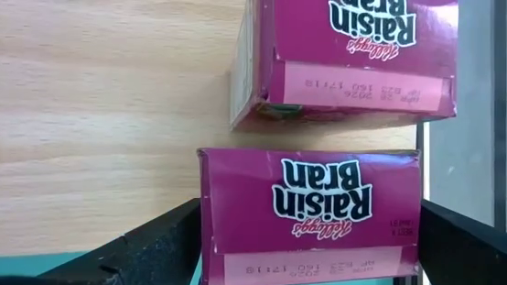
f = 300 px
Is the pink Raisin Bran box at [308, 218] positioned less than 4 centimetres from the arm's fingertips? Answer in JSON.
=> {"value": true}
